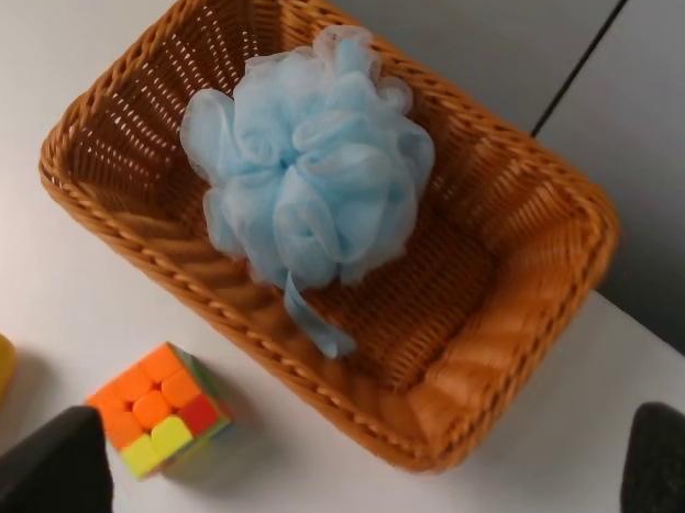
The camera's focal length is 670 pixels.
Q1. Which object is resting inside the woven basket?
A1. A light blue mesh bath pouf is resting inside the woven basket.

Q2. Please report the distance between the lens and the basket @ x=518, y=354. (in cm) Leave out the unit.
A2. 36.5

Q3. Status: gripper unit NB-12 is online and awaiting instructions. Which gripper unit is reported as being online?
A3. Unit NB-12

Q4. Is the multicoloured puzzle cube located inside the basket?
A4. No, it is not.

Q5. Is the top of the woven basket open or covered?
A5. The top of the woven basket is open.

